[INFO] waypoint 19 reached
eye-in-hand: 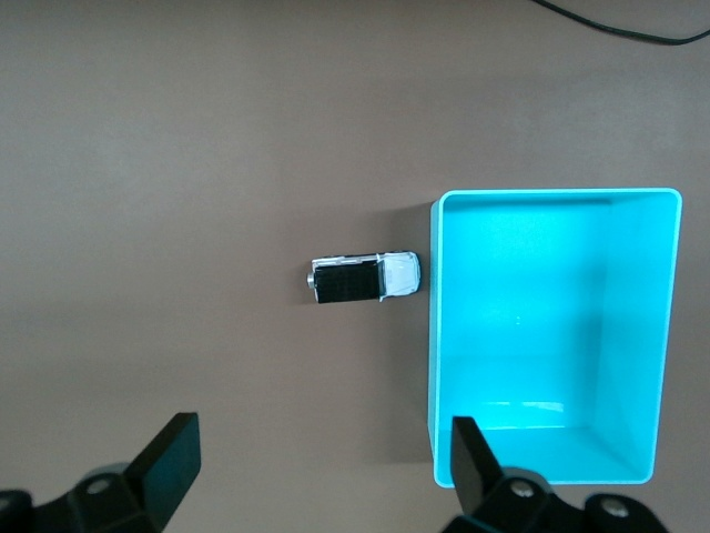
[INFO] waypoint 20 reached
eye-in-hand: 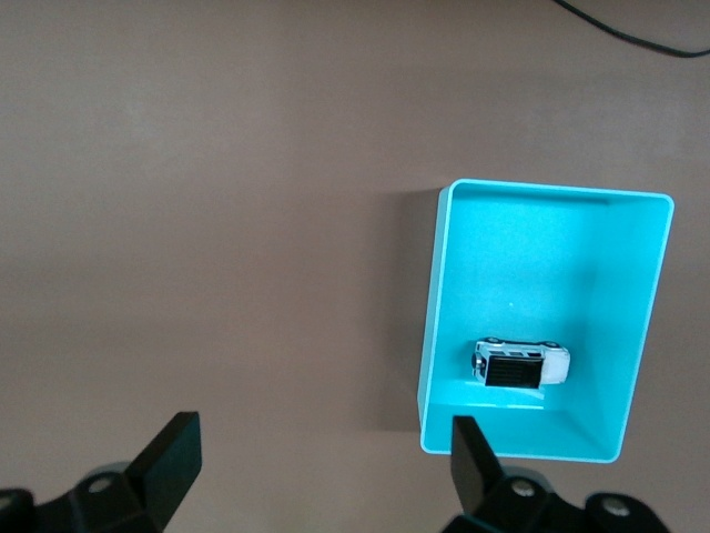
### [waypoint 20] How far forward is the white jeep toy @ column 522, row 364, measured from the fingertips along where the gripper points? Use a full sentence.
The gripper's remaining advance to be level with the white jeep toy @ column 522, row 364 is 34.4cm.

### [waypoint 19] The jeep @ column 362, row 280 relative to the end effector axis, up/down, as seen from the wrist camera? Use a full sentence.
According to the wrist camera, the jeep @ column 362, row 280 sits relative to the claw's center line at 0.7cm up.

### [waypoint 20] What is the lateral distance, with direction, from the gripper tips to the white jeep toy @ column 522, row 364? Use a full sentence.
Taken left-right from the claw, the white jeep toy @ column 522, row 364 is located 21.3cm right.

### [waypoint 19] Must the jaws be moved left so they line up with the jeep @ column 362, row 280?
no

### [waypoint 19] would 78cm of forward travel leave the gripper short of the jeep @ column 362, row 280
no

